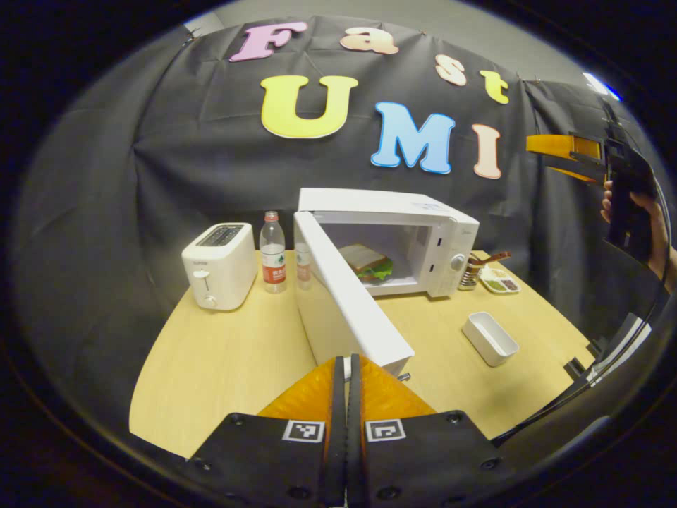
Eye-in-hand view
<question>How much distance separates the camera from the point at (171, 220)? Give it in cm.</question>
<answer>Around 67.1 cm</answer>
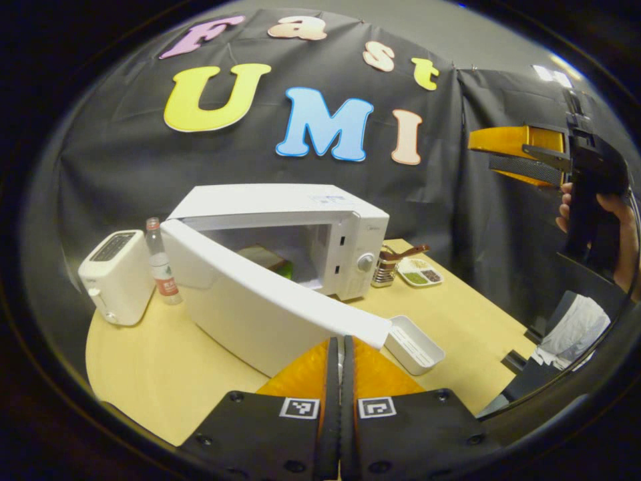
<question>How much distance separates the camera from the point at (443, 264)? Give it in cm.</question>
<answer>Around 106.8 cm</answer>
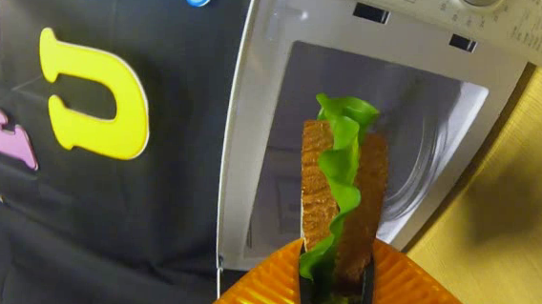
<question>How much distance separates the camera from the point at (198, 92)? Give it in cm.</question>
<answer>Around 56.5 cm</answer>
